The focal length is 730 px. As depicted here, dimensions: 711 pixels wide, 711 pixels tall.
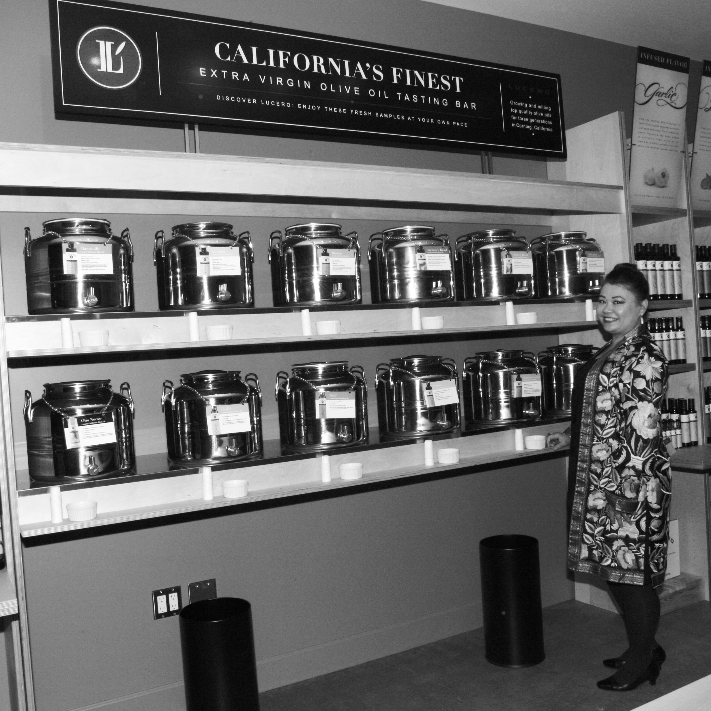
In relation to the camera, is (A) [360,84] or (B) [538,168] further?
(B) [538,168]

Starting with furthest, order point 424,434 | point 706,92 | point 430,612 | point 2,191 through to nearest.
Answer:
1. point 706,92
2. point 430,612
3. point 424,434
4. point 2,191

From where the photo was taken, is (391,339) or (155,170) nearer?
(155,170)

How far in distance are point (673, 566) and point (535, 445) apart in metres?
1.11

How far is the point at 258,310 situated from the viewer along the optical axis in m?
2.70

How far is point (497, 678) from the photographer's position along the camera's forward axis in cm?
294

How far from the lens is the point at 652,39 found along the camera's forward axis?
4277 mm

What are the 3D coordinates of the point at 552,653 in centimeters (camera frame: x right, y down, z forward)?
(85, 128, 315)

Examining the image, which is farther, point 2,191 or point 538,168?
point 538,168

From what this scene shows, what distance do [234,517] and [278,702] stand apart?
2.40 feet

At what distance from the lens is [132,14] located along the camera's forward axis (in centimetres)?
248

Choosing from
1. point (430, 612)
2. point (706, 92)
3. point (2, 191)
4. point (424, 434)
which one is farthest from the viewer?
point (706, 92)

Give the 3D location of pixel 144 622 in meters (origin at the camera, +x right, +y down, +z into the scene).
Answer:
(-0.80, 1.01, 2.78)

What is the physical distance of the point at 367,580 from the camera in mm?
3232

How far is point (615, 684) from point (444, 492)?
1064mm

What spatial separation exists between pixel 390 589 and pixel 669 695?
203cm

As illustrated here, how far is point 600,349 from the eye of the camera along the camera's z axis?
9.43ft

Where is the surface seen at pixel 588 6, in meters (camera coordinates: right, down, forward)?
(1.19, -1.78, 3.74)

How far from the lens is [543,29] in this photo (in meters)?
3.92

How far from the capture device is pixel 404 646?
10.8ft

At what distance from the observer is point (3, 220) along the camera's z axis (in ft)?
8.34

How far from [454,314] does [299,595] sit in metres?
1.37

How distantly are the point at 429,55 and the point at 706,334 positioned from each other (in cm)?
224
